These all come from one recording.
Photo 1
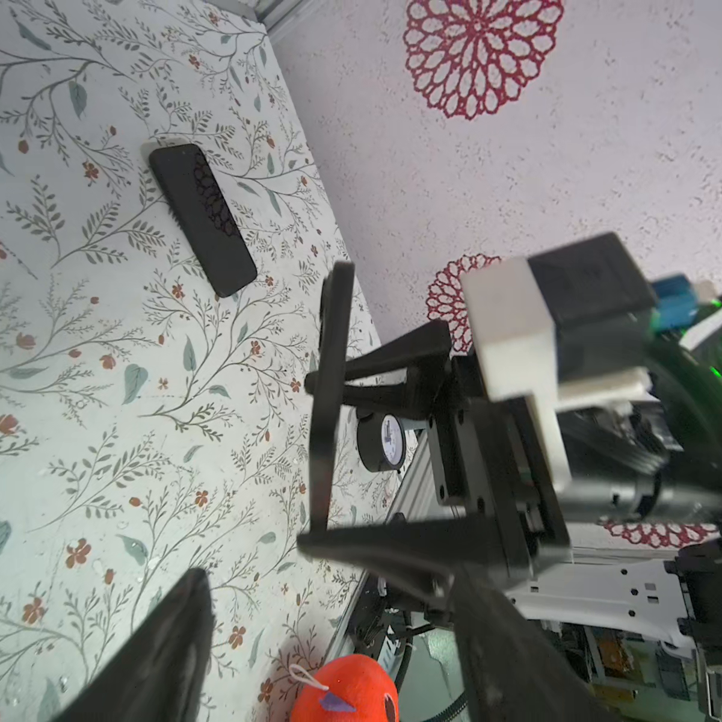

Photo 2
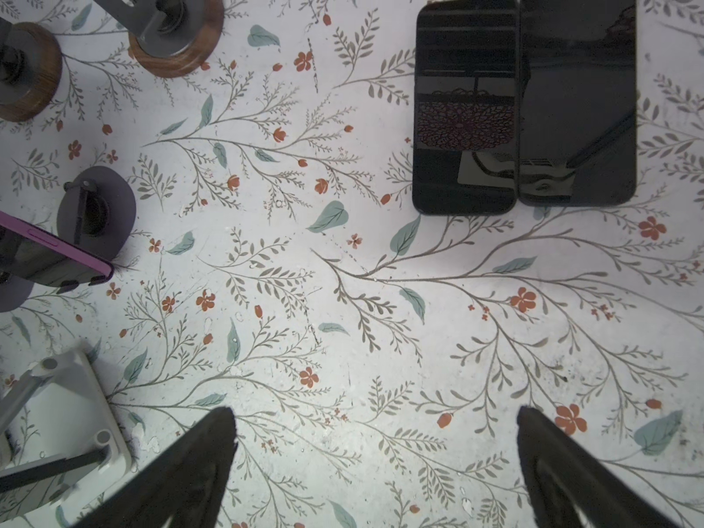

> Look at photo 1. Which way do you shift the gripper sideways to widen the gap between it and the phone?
right
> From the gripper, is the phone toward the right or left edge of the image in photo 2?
right
